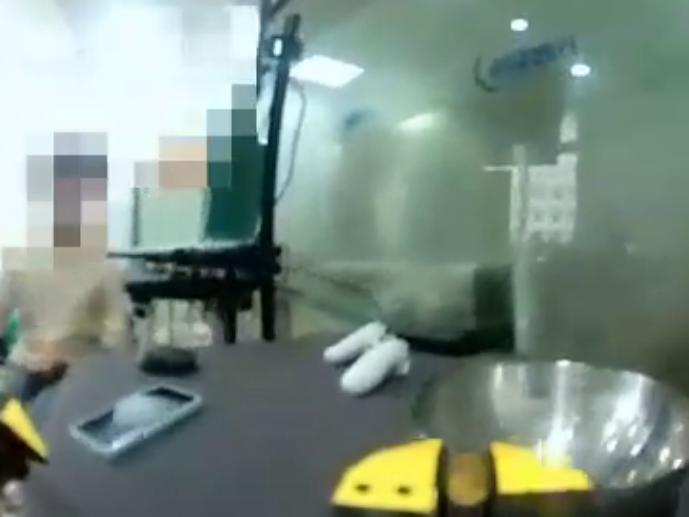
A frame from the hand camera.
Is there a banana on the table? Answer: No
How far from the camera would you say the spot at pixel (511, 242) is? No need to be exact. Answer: Roughly 672 mm.
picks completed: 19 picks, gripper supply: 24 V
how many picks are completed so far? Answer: 19 picks have been completed.
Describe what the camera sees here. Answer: A dark grey table holds a shiny metal bowl, two white elongated objects and a phone-like object, with yellow and black gripper parts at the bottom edge and a pixelated area in the background.
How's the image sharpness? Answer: Blurry and soft overall
